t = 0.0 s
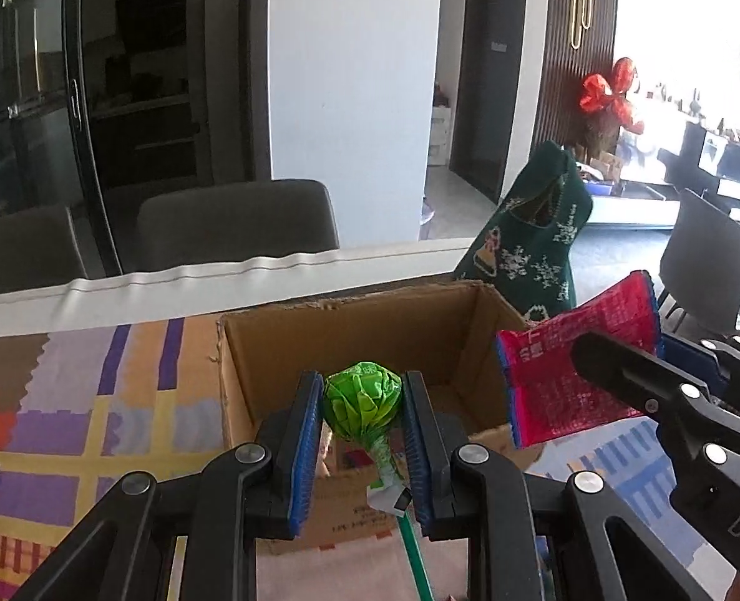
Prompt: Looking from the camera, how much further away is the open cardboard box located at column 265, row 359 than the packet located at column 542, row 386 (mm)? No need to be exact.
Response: 160mm.

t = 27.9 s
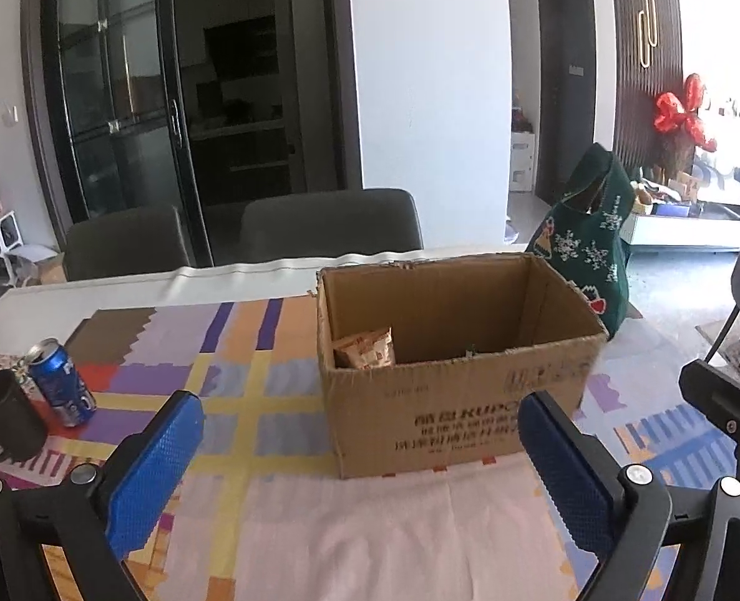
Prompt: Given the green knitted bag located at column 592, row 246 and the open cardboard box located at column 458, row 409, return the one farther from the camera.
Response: The green knitted bag.

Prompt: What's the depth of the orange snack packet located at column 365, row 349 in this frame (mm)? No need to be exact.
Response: 411mm.

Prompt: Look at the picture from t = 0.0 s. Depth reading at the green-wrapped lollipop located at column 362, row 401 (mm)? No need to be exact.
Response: 109mm.

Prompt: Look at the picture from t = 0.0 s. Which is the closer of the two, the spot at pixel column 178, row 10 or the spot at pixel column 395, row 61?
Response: The spot at pixel column 395, row 61.

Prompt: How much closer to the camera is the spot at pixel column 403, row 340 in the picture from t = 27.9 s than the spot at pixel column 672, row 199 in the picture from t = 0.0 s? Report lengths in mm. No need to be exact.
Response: 1988mm.

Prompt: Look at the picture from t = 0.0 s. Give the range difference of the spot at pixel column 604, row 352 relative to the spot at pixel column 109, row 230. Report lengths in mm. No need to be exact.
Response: -1213mm.

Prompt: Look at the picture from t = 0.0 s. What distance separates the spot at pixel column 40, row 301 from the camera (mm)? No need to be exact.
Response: 506mm.

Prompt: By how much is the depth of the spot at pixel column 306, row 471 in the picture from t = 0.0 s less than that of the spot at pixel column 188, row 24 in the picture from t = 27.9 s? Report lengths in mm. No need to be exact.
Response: 2452mm.

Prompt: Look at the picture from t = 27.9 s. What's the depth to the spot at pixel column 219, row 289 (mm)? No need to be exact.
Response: 672mm.

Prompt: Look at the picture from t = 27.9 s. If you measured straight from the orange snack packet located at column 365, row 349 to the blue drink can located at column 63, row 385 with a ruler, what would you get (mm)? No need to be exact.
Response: 372mm.

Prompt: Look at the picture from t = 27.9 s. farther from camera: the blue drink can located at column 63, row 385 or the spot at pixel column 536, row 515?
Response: The blue drink can located at column 63, row 385.

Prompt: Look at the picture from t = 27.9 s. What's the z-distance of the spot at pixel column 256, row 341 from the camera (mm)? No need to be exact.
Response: 534mm.

